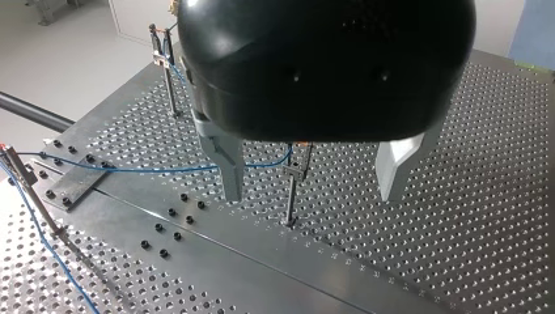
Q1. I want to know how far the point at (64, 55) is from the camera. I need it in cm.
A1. 205 centimetres

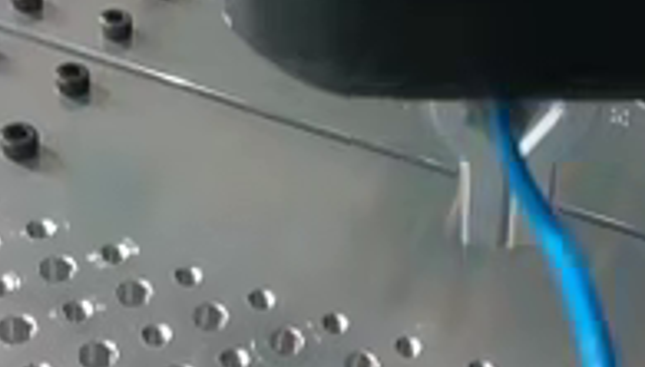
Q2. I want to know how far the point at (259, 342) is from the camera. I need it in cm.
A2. 25 centimetres

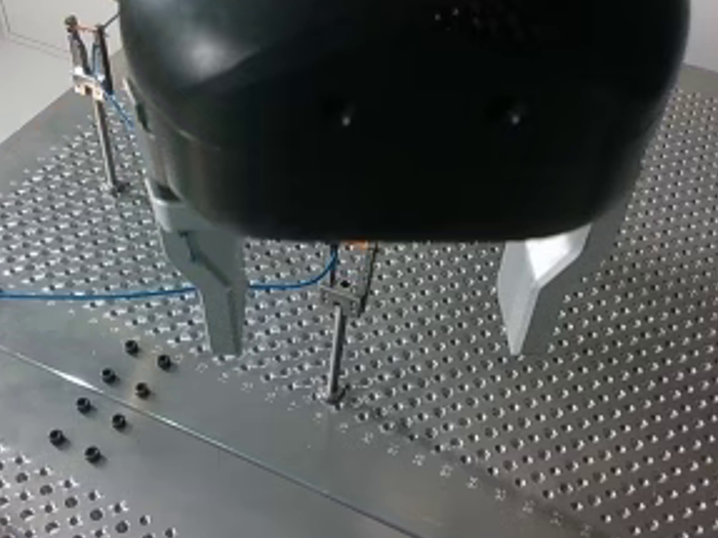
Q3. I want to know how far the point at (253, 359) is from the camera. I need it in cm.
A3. 59 centimetres

